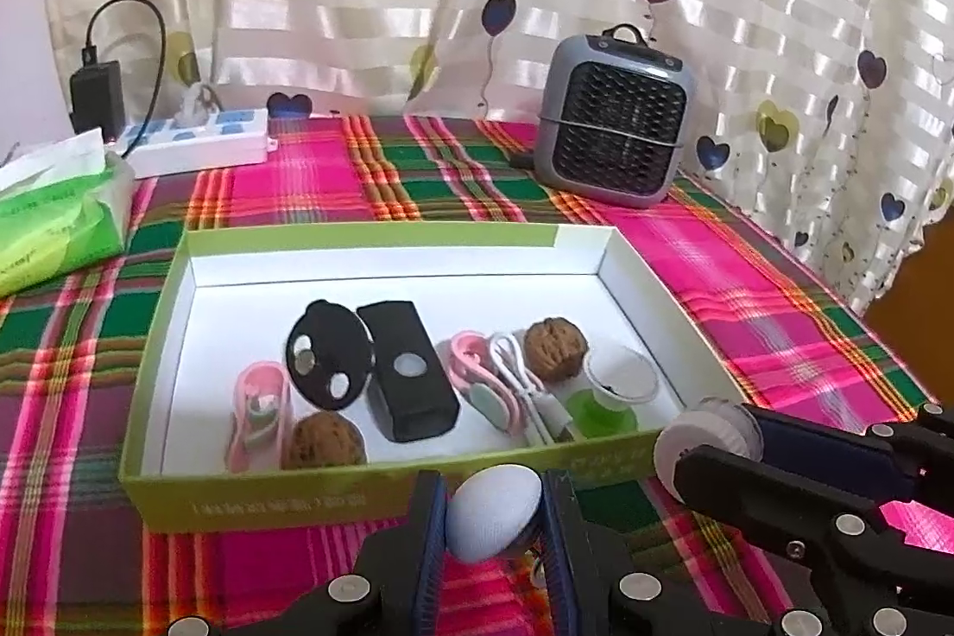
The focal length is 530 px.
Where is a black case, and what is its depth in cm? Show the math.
Location: (409, 381)
Edges: (371, 382), (438, 358)
Apparent size = sqrt((438 - 371)**2 + (382 - 358)**2) = 71 px
True size ~ 2.9 cm
Depth = focal length * true size / apparent size = 530 * 2.9 / 71 = 21.6 cm
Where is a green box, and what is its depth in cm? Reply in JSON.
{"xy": [284, 506], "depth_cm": 15.9}
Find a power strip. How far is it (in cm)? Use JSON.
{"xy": [198, 148], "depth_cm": 35.3}
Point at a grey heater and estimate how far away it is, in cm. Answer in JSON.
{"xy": [616, 135], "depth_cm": 38.2}
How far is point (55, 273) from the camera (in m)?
0.231
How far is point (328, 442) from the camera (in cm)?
16.9
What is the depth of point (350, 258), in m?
0.267
